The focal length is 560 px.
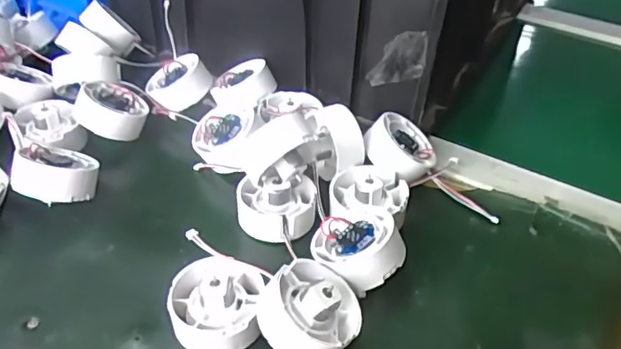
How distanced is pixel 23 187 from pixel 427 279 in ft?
0.918

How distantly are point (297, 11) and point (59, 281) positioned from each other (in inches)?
10.30

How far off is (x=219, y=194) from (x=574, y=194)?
27.3 centimetres

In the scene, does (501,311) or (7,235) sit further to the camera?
(7,235)

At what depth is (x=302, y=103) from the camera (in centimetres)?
46.4

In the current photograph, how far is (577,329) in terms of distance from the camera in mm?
335

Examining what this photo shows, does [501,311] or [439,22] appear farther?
[439,22]

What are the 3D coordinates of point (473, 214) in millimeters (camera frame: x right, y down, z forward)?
(118, 29, 408)

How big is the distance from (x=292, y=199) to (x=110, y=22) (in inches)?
10.58

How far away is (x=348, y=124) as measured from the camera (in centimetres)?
40.6

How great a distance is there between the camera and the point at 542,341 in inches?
12.86

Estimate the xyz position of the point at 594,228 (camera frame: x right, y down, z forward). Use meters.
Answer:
(0.200, 0.038, 0.396)

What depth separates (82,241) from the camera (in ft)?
1.286

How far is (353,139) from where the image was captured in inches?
15.98

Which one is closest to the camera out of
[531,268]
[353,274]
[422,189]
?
[353,274]

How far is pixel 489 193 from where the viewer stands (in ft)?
1.364

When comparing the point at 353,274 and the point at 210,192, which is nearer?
the point at 353,274

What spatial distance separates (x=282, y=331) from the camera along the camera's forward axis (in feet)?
0.983

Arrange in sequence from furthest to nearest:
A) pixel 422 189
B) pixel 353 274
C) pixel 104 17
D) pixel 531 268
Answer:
pixel 104 17, pixel 422 189, pixel 531 268, pixel 353 274

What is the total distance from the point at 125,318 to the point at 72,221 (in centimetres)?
10.6

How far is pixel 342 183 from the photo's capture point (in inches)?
15.93

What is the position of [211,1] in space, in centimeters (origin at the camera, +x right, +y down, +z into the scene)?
(-8.7, -15.3, 49.7)

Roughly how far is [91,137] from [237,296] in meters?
0.211
